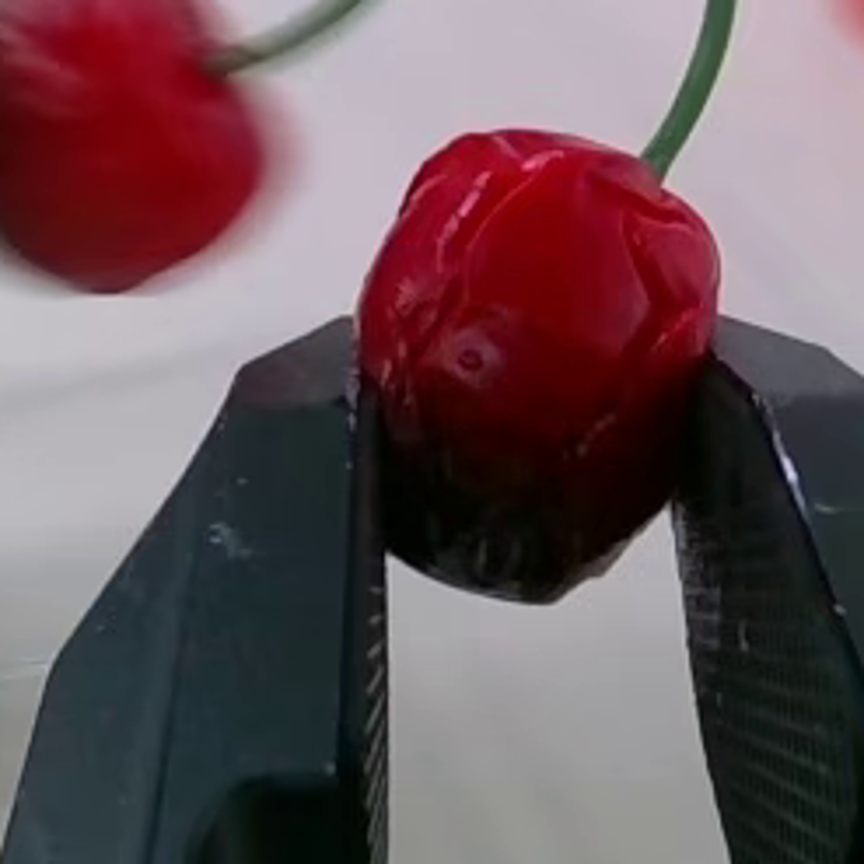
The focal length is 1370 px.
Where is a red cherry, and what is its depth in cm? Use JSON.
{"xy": [540, 295], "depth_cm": 8.2}
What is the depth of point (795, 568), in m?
0.067
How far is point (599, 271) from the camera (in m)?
0.083
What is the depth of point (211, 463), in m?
0.073
